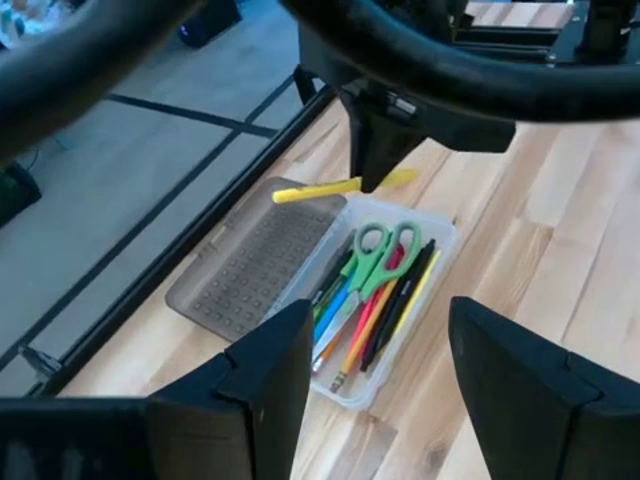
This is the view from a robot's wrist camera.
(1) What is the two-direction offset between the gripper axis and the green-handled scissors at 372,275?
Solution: right 1.8 cm / down 12.8 cm
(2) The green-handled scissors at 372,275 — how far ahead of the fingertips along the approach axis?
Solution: 31.4 cm
